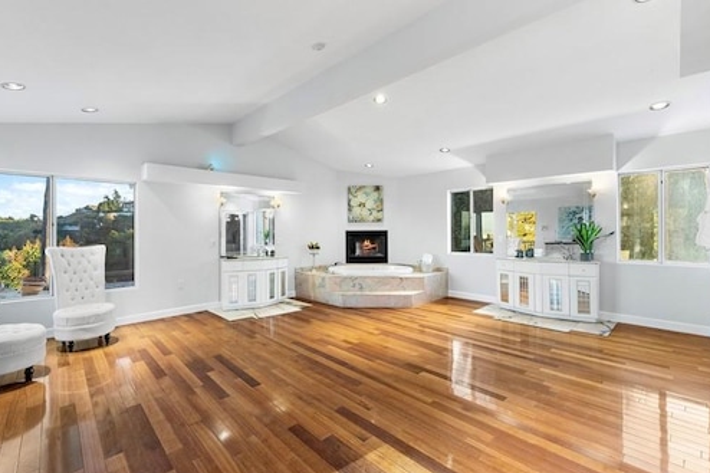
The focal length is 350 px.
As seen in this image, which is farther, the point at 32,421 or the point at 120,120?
the point at 120,120

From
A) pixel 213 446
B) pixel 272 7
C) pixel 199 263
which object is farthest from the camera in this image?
pixel 199 263

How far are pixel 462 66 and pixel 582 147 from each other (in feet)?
9.98

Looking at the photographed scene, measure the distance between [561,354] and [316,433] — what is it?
314 cm

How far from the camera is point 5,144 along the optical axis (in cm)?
394

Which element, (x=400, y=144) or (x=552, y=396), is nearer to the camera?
(x=552, y=396)

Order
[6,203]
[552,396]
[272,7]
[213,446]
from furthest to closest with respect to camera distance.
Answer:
[6,203], [552,396], [272,7], [213,446]

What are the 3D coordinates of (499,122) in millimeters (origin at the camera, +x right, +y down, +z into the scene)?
(1891, -1521, 5143)

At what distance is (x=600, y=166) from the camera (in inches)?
222

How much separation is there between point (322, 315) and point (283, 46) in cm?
404

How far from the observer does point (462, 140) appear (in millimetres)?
5920

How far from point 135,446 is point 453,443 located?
207cm

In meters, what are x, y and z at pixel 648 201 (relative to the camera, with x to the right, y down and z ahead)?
(4.22, -0.48, 5.79)

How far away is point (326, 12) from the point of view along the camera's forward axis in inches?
111

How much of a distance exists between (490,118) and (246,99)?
328 cm

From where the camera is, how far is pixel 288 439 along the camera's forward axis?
7.52 feet

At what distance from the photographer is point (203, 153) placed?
5889 millimetres

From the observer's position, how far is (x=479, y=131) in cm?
550

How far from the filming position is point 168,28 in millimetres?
2570

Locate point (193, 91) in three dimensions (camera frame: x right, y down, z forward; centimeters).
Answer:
(-193, -170, 402)

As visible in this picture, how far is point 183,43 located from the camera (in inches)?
112

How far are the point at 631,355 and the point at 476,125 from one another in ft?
10.9
